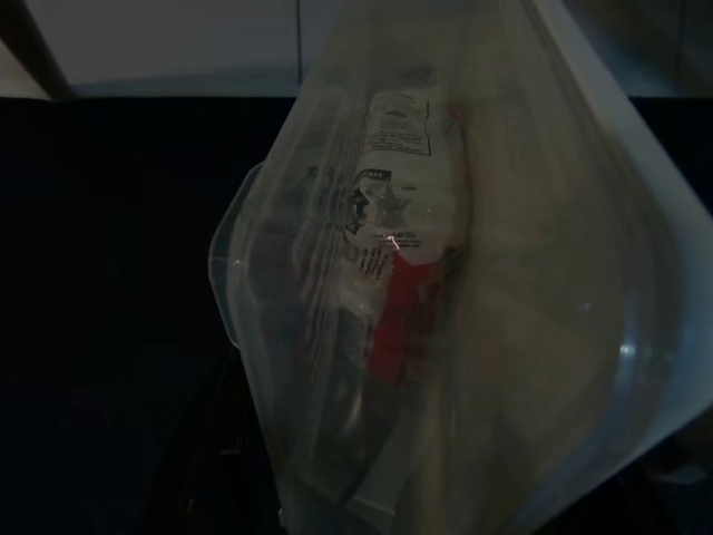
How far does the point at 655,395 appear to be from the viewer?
9.6 cm

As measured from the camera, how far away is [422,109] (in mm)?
206

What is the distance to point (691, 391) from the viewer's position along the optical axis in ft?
0.34

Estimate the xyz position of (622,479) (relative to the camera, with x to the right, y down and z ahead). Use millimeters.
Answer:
(40, 32, 67)

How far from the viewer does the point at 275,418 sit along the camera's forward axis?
80 mm

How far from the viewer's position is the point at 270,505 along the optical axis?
74 millimetres

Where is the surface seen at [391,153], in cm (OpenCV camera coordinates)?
(1.4, -4.6, 18.2)

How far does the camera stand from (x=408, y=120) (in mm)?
199

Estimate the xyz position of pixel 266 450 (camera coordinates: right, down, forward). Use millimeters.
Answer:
(-15, 31, 75)

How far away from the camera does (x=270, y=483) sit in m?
0.07

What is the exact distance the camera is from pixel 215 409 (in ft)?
0.23

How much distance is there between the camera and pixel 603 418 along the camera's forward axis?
3.40 inches
